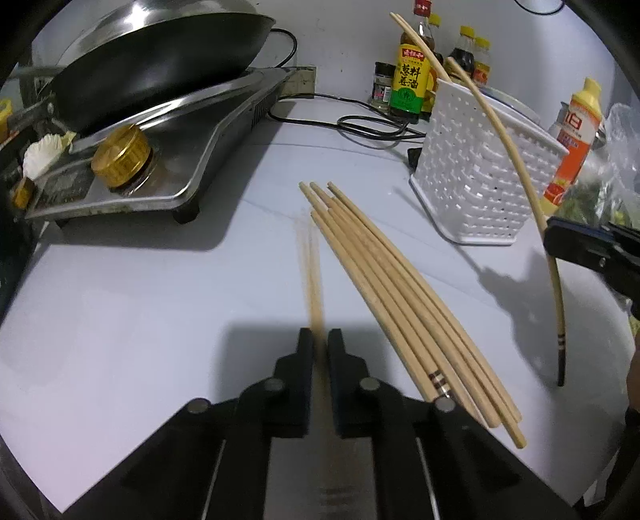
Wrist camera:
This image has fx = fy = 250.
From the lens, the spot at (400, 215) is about 199 mm away.
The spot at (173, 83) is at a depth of 145 mm.
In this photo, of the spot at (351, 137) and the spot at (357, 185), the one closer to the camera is the spot at (357, 185).
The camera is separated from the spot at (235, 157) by 253 mm.
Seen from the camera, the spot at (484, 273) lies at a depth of 165 mm.
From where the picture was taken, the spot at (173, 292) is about 145 mm away.
